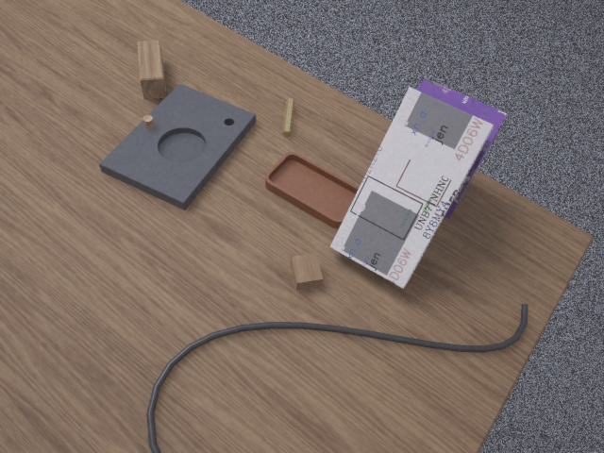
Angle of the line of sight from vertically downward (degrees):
35
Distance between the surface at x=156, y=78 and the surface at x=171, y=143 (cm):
7.5
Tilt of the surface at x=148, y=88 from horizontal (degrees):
90
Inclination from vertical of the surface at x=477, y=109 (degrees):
90
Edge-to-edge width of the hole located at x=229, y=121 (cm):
1.0
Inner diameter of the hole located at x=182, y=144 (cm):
4.6
